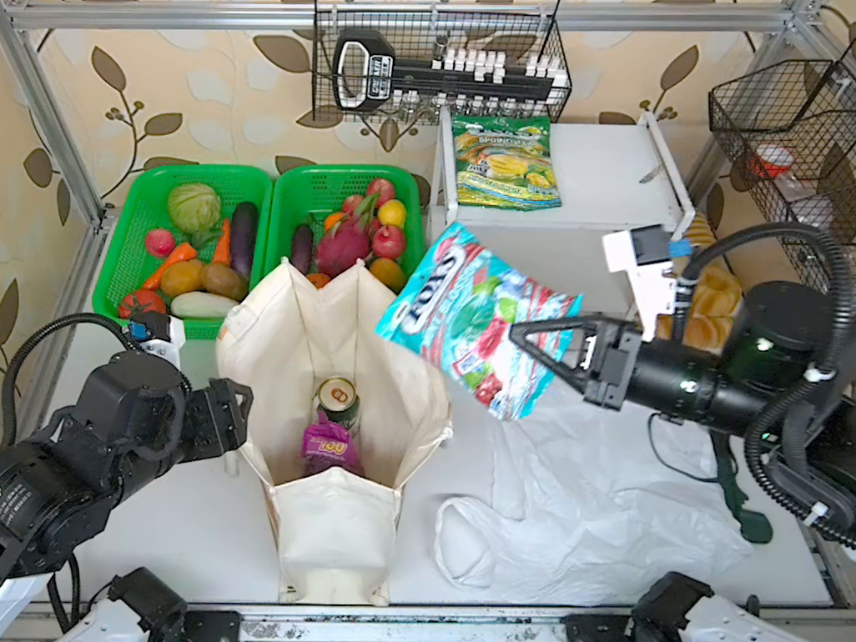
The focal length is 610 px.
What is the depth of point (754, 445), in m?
0.417
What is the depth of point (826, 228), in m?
0.808
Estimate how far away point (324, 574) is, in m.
0.787
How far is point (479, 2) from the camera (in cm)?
93.3
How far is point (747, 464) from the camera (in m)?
0.421
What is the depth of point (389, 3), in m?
0.933
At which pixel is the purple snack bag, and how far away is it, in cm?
(324, 444), 78.3 cm
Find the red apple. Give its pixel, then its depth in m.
(383, 235), 1.094 m
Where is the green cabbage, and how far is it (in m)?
(195, 207), 1.130 m
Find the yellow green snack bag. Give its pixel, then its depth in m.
(509, 163), 0.779 m
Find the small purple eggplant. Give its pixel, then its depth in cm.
(302, 242), 113.4 cm
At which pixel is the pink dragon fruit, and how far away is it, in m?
(344, 244), 1.064 m
